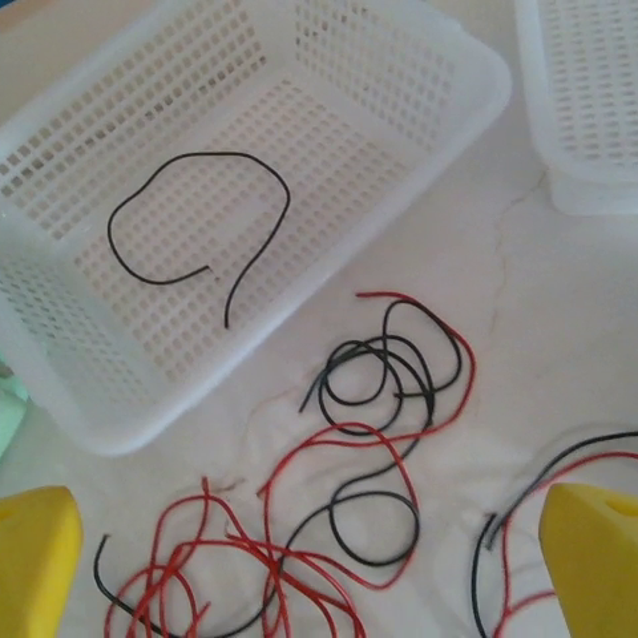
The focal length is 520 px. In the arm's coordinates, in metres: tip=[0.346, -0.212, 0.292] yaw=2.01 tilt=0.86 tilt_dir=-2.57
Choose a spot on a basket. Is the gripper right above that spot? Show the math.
Basket: at (20, 332)
Where the gripper would land: (373, 531)
Offset right in the picture: about -0.208 m
Offset up in the picture: about 0.115 m
Picture right, in the arm's axes = (cos(yaw), sin(yaw)) = (cos(2.01), sin(2.01)) = (-0.425, 0.905)
Picture up, in the arm's axes = (-sin(yaw), cos(yaw)) = (-0.905, -0.425)
Move = offset right * picture right + offset up * picture up = -0.208 * (-0.425, 0.905) + 0.115 * (-0.905, -0.425) = (-0.016, -0.237) m
New position = tip + move = (0.346, -0.212) + (-0.016, -0.237) = (0.330, -0.449) m
Length of the move = sqrt((-0.016)^2 + (-0.237)^2) = 0.238 m
Lined up (within 0.02 m)? 0.238 >= 0.02, so no
